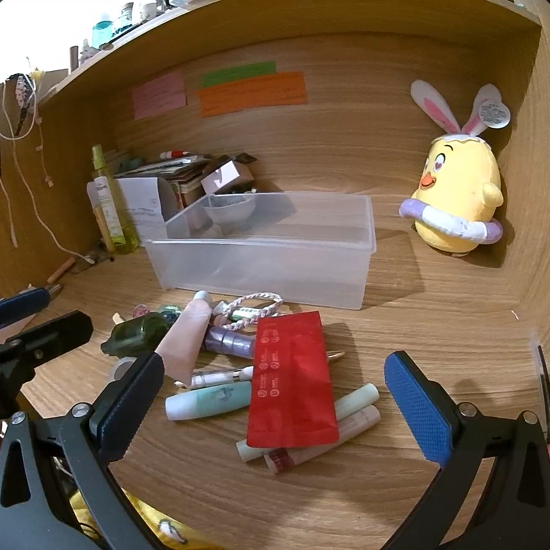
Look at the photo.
If I crop a thin strip at a time from the left side, which of the yellow plush chick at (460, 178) or the red pouch stays in the picture longer?
Answer: The yellow plush chick.
Would the yellow plush chick need a longer hook than the red pouch to pull it in to the camera?
Answer: Yes.
In a left-right flipped copy of this picture, which side would the red pouch be on relative to the yellow plush chick, right or left?
Answer: Right.
Stretching a string straight from the camera to each, which of the red pouch or the yellow plush chick needs less string?
Answer: The red pouch.
